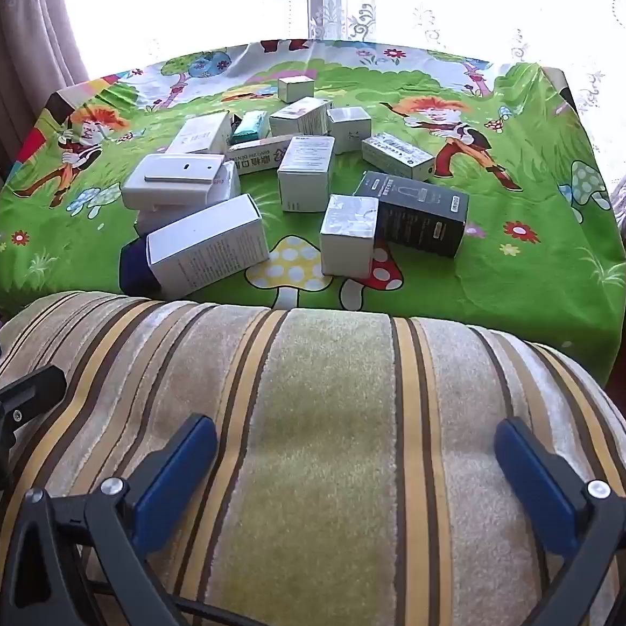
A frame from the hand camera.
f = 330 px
In the real world, how wide is the small white cube-shaped box seen at [349, 227]? [millimetres] A rough figure will do.
33
From this vantage point, how far off is the white case seen at [163, 178]? [millimetres] A rough figure will do.
213
What's the distance to the black box seen at [417, 215] from the camera position? [millimetres] A rough figure will do.
222
